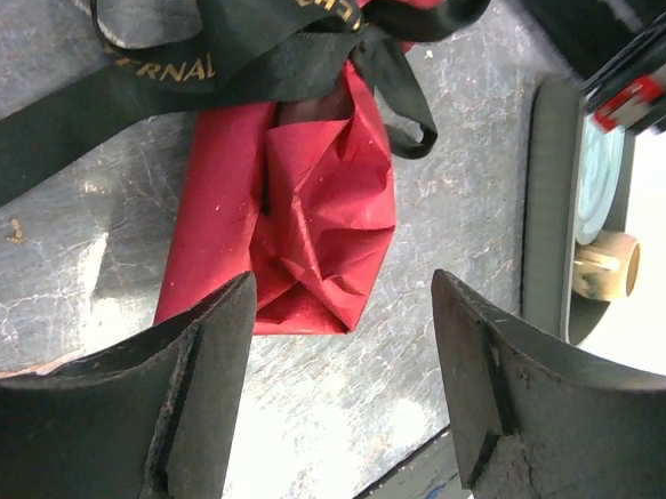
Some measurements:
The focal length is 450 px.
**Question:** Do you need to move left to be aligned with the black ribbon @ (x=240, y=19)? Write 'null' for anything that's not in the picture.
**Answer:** Yes

